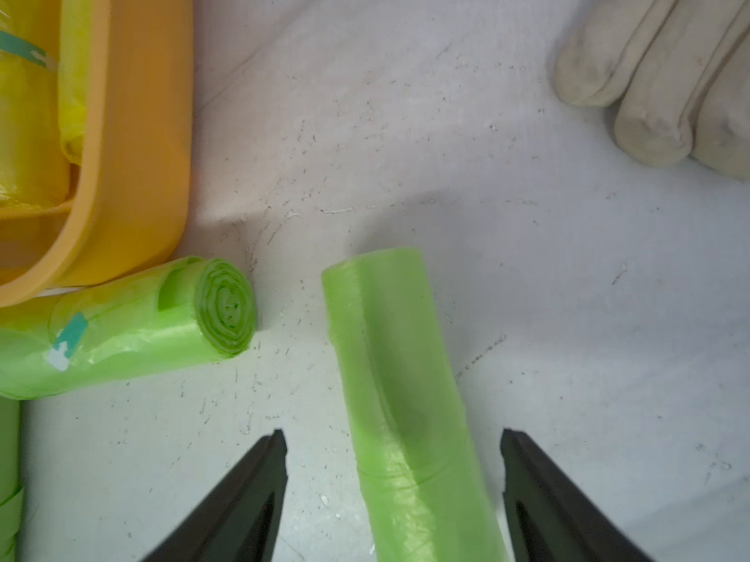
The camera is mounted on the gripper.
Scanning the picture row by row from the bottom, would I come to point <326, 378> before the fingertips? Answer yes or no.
No
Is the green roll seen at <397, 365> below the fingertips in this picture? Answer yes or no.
No
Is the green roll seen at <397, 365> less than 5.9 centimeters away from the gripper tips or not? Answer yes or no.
Yes
